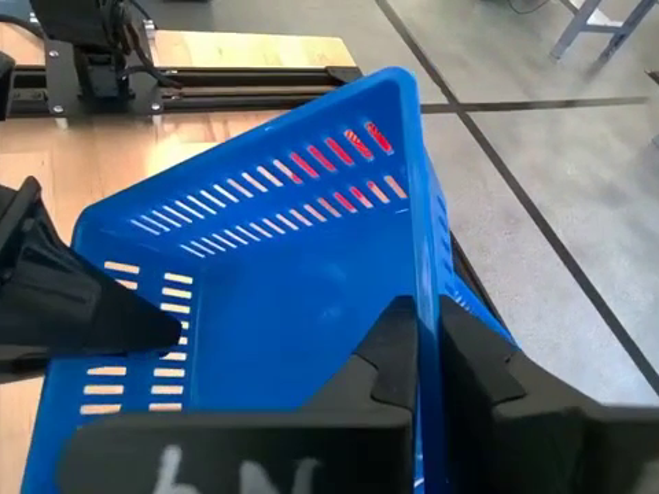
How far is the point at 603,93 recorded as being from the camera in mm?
2862

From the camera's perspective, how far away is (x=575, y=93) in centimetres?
277.8

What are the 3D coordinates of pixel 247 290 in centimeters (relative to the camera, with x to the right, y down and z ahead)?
(-4.0, 2.1, 22.3)

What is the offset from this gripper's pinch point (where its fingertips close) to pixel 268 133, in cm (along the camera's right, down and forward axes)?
(-4.3, -6.1, 6.5)

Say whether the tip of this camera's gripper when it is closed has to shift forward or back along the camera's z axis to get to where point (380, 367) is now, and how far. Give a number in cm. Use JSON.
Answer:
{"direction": "back", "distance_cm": 3.8}

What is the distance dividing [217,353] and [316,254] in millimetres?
68

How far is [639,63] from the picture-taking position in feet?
10.794

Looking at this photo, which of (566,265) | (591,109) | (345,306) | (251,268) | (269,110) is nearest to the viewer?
(345,306)

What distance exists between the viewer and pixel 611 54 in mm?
3236

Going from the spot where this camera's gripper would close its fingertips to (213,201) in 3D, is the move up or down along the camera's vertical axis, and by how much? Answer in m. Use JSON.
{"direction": "up", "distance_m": 0.038}

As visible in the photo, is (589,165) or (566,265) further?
(589,165)

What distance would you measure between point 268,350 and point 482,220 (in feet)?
6.016

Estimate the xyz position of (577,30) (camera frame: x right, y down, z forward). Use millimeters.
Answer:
(1696, -1481, 2874)

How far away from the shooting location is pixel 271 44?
76.6 centimetres

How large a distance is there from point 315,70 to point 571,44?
3272mm

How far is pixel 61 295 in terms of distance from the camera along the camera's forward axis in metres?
0.166

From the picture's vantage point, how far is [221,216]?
21.3cm

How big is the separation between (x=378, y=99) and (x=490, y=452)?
121mm

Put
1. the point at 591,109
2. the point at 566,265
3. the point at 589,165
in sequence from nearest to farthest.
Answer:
the point at 566,265
the point at 589,165
the point at 591,109

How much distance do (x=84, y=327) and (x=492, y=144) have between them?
2.330m

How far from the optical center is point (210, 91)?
0.648 metres

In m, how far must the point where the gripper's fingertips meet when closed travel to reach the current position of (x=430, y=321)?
0.014

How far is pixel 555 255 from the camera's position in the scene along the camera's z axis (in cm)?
187.2

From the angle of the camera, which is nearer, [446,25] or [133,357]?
[133,357]

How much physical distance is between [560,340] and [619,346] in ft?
0.917

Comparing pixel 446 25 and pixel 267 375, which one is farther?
pixel 446 25

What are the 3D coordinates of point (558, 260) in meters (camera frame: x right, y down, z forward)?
(0.999, 0.058, 1.860)
